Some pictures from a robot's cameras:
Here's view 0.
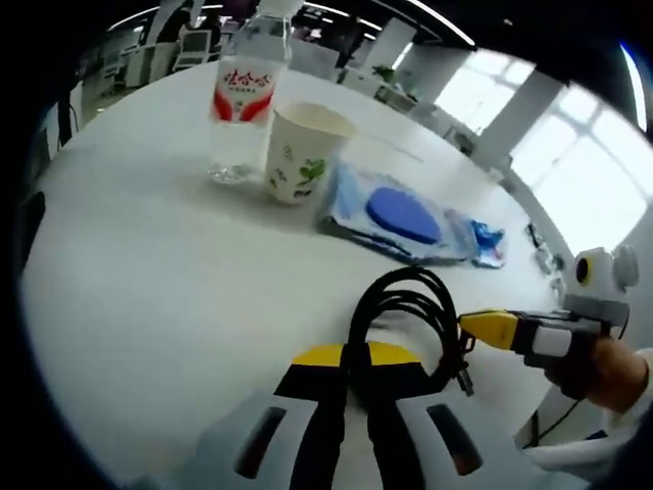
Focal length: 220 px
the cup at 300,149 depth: 14.3 cm
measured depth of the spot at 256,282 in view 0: 13.8 cm
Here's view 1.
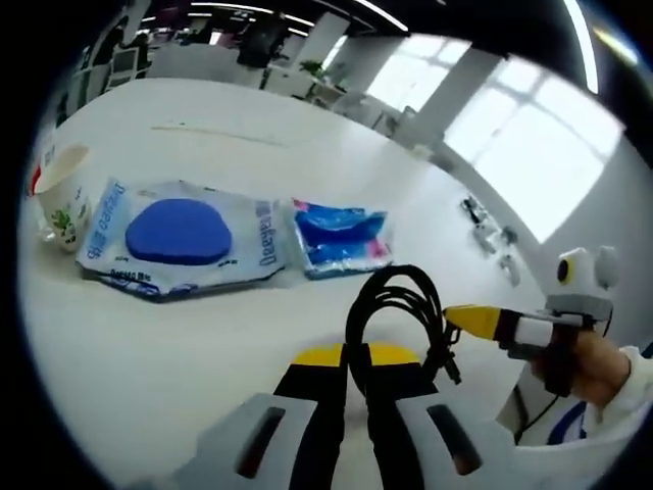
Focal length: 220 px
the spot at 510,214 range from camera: 170.7 cm
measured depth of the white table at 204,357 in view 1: 11.5 cm
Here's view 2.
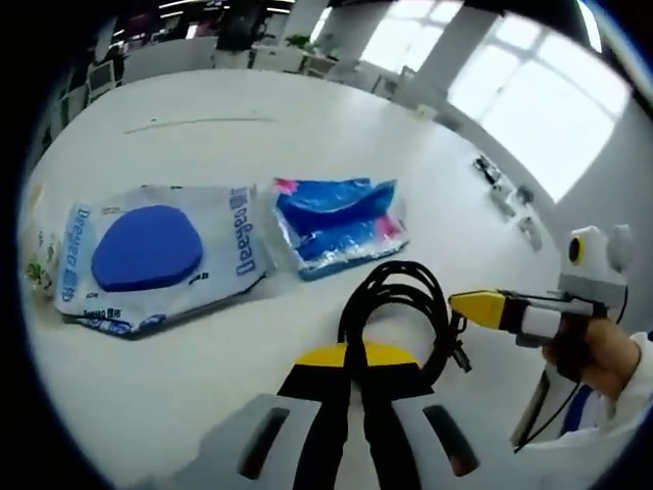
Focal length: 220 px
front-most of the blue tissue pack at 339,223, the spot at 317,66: The blue tissue pack at 339,223
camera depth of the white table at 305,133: 31.7 cm
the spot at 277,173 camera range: 23.0 cm
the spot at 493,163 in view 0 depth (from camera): 114.7 cm
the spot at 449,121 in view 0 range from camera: 267.8 cm
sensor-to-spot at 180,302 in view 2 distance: 10.7 cm
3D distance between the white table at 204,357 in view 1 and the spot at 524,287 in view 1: 107.4 cm
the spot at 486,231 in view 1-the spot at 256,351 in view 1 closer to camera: The spot at 256,351 in view 1
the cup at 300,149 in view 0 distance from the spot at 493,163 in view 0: 152.4 cm
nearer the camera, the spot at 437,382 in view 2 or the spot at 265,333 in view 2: The spot at 265,333 in view 2
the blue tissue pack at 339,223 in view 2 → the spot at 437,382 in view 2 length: 17.1 cm
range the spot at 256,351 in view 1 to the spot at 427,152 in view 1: 126.0 cm
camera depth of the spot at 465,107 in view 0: 269.1 cm
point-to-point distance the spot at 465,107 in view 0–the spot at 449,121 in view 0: 60.4 cm
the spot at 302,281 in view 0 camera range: 15.5 cm
